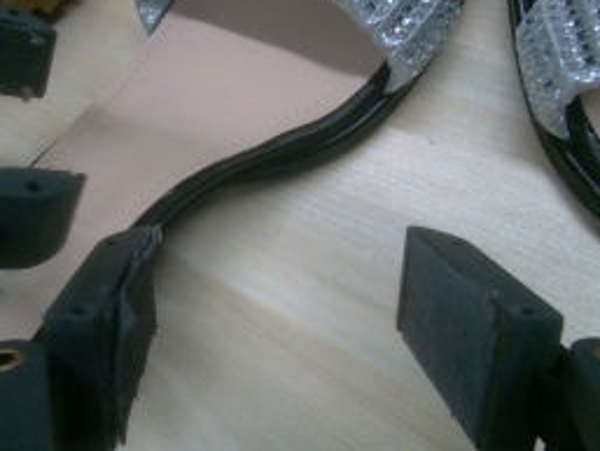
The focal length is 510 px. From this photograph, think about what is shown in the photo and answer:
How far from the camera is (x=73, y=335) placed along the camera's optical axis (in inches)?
2.53

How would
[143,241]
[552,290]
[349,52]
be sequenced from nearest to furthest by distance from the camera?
1. [143,241]
2. [552,290]
3. [349,52]

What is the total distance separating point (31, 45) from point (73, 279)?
0.295 ft

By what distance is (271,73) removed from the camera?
164 mm

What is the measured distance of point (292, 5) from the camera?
16.6 centimetres

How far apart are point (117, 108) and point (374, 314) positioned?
0.363 feet

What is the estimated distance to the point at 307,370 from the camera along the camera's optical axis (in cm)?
14.5

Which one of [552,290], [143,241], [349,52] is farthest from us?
[349,52]

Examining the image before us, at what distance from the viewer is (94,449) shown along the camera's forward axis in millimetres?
68

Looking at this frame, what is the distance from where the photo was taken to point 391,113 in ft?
0.52

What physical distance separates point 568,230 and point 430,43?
6.2cm

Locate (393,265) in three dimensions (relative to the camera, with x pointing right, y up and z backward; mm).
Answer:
(26, -11, -148)

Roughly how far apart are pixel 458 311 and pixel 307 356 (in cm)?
7.2

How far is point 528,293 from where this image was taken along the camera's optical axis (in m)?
0.08

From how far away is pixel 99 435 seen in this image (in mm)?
68

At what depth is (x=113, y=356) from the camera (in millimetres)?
69

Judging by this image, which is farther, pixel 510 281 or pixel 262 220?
pixel 262 220

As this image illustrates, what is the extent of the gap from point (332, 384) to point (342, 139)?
7.1cm

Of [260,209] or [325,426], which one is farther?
[260,209]

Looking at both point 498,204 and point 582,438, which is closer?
point 582,438

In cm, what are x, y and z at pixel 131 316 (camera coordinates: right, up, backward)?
(-2.7, -1.5, -7.9)

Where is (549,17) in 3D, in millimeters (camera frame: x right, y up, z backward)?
(58, 49, -128)

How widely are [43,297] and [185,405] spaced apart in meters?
0.05
